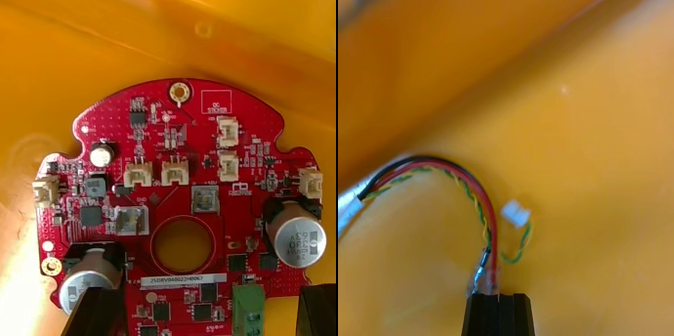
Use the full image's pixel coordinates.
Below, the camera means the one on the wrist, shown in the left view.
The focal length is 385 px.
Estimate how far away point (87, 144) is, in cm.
11.8
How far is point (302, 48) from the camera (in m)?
0.077
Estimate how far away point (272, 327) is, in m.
0.135
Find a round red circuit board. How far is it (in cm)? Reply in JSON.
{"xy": [178, 206], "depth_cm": 12.3}
